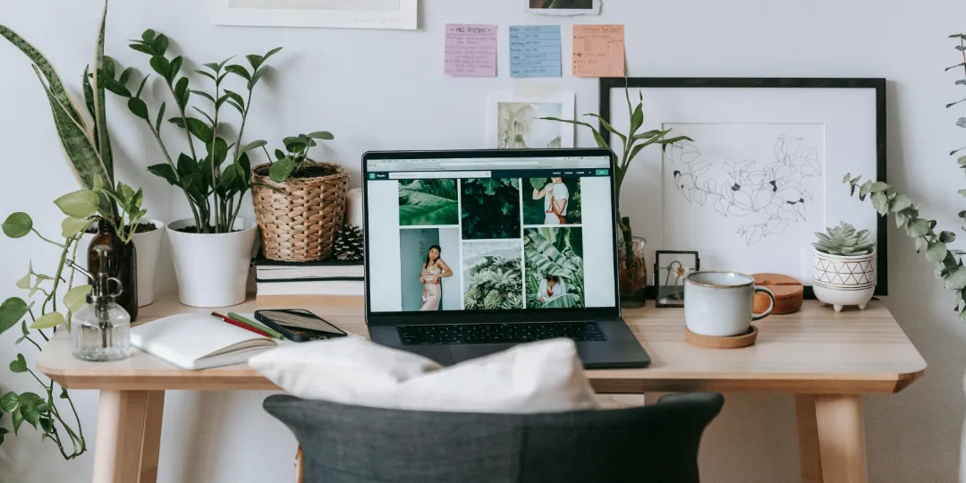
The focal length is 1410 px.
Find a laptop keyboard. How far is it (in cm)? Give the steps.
Location: (498, 334)
Endpoints: (400, 335), (601, 331)
Span in the image = sqrt((601 - 400)^2 + (335 - 331)^2) = 201 px
Physical span: about 28.6 cm
Depth = focal length * physical span / span in the image = 1410 * 28.6 / 201 = 200.6 cm
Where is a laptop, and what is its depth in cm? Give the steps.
Location: (494, 253)
Endpoints: (364, 228), (615, 275)
Span in the image = sqrt((615 - 364)^2 + (275 - 228)^2) = 255 px
Physical span: about 37.7 cm
Depth = focal length * physical span / span in the image = 1410 * 37.7 / 255 = 208.5 cm
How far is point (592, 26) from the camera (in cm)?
219.8
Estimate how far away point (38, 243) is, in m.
2.25
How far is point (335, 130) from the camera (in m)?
2.23
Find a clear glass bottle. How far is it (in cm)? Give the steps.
Location: (101, 321)
Endpoints: (100, 361), (105, 248)
Span in the image = sqrt((105 - 100)^2 + (361 - 248)^2) = 113 px
Physical span: about 15.4 cm
Depth = focal length * physical span / span in the image = 1410 * 15.4 / 113 = 192.2 cm
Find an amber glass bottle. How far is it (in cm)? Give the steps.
Location: (116, 265)
Endpoints: (97, 221), (136, 317)
Span in the image = sqrt((136 - 97)^2 + (317 - 221)^2) = 104 px
Physical span: about 14.9 cm
Depth = focal length * physical span / span in the image = 1410 * 14.9 / 104 = 202.0 cm
